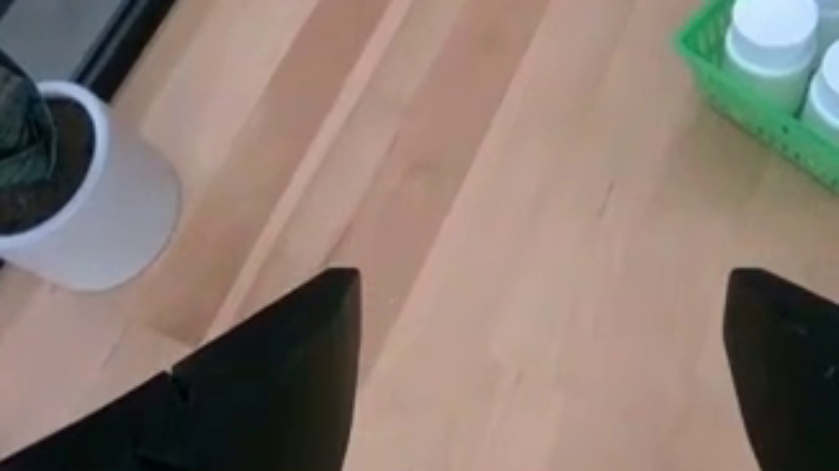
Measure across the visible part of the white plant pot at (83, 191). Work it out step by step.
Actual size ≈ 9.2 cm
Edge pixels: (15, 266), (136, 129)
Apparent size = sqrt((136 - 15)^2 + (266 - 129)^2) = 183 px
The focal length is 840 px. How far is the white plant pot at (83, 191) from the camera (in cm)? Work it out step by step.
Distance = focal length * actual size / apparent size = 840 * 9.2 / 183 = 42.2 cm
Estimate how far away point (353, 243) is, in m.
0.445
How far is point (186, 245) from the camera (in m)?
0.467
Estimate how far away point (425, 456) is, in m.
0.388
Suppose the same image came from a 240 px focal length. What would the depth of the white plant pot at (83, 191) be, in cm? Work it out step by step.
Distance = focal length * actual size / apparent size = 240 * 9.2 / 183 = 12.1 cm
